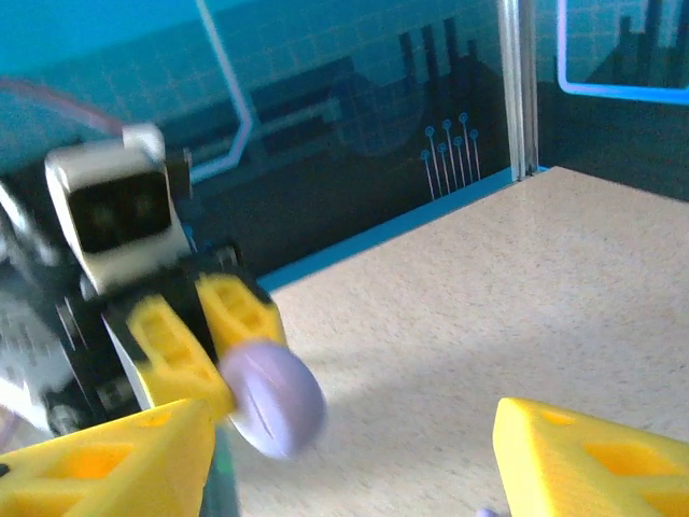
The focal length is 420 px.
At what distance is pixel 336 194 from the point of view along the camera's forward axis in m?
0.764

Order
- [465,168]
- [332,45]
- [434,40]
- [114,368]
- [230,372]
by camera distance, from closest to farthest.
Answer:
[230,372] → [114,368] → [332,45] → [434,40] → [465,168]

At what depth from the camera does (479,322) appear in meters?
0.519

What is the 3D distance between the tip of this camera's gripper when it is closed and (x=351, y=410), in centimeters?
38.8

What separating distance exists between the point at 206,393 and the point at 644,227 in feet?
2.112

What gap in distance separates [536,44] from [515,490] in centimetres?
84.3

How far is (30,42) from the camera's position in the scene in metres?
0.525

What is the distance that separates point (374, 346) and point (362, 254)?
8.98 inches

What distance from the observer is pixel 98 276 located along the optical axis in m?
0.199

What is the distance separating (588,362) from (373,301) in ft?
0.925

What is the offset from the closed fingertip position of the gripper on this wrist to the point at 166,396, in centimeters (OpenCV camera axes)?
(-7.1, 1.7, 6.9)

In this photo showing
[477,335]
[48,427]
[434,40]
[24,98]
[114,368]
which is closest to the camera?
[114,368]

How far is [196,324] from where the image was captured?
0.697ft

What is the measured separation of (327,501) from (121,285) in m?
0.289

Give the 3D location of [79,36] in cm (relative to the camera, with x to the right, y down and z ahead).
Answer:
(-34.6, -29.4, 54.0)

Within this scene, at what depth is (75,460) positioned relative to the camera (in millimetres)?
70

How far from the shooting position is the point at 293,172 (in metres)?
0.717

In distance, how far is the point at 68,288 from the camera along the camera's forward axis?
0.233 meters

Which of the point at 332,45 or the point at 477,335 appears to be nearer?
the point at 477,335

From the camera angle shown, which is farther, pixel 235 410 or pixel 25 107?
pixel 25 107

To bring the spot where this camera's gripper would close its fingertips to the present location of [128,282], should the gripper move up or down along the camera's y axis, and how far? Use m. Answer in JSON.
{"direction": "up", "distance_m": 0.025}

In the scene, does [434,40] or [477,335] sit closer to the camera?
[477,335]

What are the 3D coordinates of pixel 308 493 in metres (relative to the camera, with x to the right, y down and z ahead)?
(-0.035, 0.216, 0.392)

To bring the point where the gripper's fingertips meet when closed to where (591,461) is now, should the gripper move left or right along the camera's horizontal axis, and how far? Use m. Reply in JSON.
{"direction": "right", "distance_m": 0.036}

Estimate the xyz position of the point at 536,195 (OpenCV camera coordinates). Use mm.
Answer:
(336, -119, 740)

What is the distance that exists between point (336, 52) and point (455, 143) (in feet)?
0.955

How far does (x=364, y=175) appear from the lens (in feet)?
2.519
